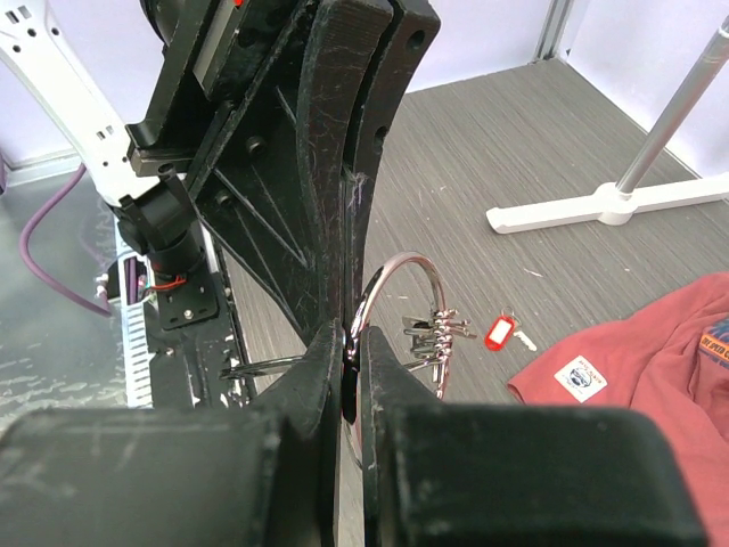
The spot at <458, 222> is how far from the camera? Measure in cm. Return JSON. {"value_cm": 62.8}
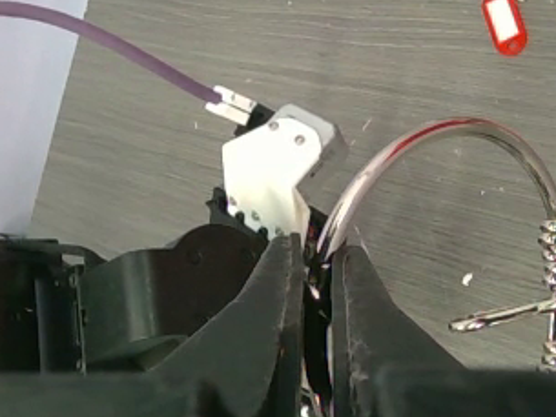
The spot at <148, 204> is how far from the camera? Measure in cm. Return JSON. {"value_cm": 67.4}
